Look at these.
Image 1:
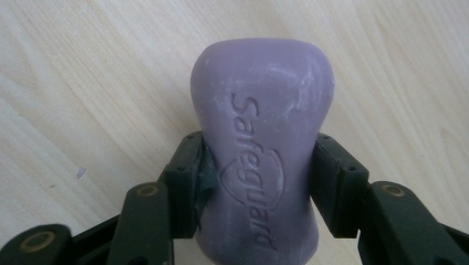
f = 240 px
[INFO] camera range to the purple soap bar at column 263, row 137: 0.07 m.
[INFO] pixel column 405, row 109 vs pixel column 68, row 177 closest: Pixel column 68, row 177.
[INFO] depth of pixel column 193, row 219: 0.07 m.
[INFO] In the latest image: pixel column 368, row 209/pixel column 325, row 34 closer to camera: Pixel column 368, row 209.
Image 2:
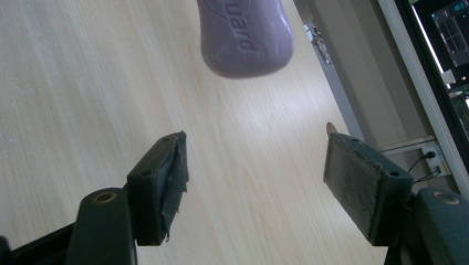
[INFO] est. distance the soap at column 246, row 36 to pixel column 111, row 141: 0.12 m.
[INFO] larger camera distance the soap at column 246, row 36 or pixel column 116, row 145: Pixel column 116, row 145.
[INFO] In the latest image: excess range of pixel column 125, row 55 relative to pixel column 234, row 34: 0.08 m.
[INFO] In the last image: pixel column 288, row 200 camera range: 0.30 m.
